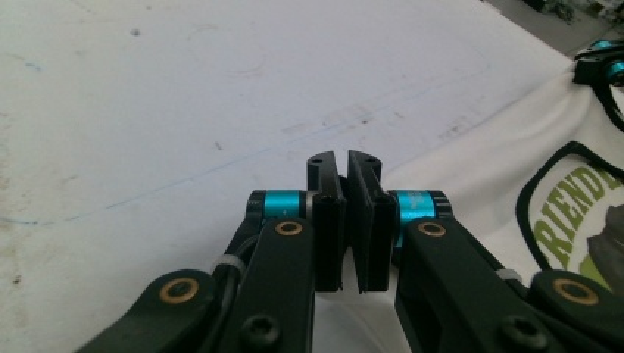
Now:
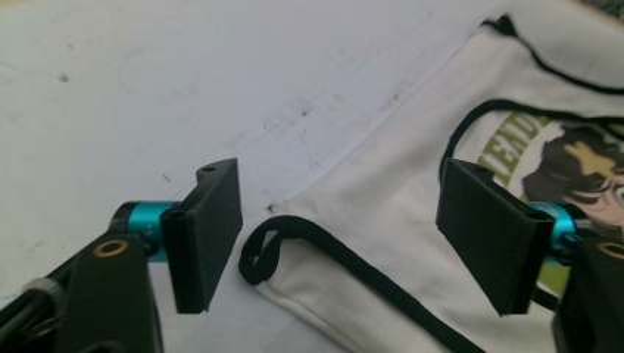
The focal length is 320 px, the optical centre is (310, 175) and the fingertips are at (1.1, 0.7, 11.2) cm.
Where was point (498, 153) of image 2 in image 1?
[562, 206]
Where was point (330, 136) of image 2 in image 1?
[389, 148]
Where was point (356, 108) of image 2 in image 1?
[416, 129]
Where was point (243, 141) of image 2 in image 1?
[301, 132]
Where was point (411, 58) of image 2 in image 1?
[470, 98]
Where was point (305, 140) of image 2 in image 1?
[363, 146]
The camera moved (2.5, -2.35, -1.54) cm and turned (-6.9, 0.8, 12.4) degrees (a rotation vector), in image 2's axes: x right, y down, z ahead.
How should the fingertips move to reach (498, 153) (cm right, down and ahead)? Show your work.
In image 1: (562, 206)
Lens distortion: small
With the camera's turn undone = (562, 206) rotated by (6.9, -0.8, -12.4) degrees = (553, 114)
Parallax in x = 553 - 498 = 55 px
Pixels from centre = 553 - 310 = 243 px
Depth = (focal length × move right - pixels from centre × move ahead) / parallax = (320 × 2.5 - 243 × (-1.54)) / 55 = (800 - (-374.22)) / 55 = 1174.22 / 55 = 21.3 cm
Right of the camera = (x - centre x) × depth / focal length = (498 - 310) × 21.3 / 320 = 12.5 cm
Down from the camera = (y - centre y) × depth / focal length = (153 - 175) × 21.3 / 320 = -1.5 cm
Offset = (right, down, depth) - fingertips = (12.5, -1.5, 21.3) - (1.1, 0.7, 11.2) = (11.4, -2.2, 10.1) cm
Would the fingertips close on that exact spot? no
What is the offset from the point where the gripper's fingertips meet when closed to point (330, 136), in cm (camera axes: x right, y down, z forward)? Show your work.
In image 1: (389, 148)
Lens distortion: small
With the camera's turn undone = (389, 148) rotated by (6.9, -0.8, -12.4) degrees = (374, 93)
Parallax in x = 374 - 330 = 44 px
Pixels from centre = 374 - 310 = 64 px
Depth = (focal length × move right - pixels from centre × move ahead) / parallax = (320 × 2.5 - 64 × (-1.54)) / 44 = (800 - (-98.56)) / 44 = 898.56 / 44 = 20.4 cm
Right of the camera = (x - centre x) × depth / focal length = (330 - 310) × 20.4 / 320 = 1.3 cm
Down from the camera = (y - centre y) × depth / focal length = (136 - 175) × 20.4 / 320 = -2.5 cm
Offset = (right, down, depth) - fingertips = (1.3, -2.5, 20.4) - (1.1, 0.7, 11.2) = (0.2, -3.2, 9.2) cm
Would the fingertips close on that exact spot? no
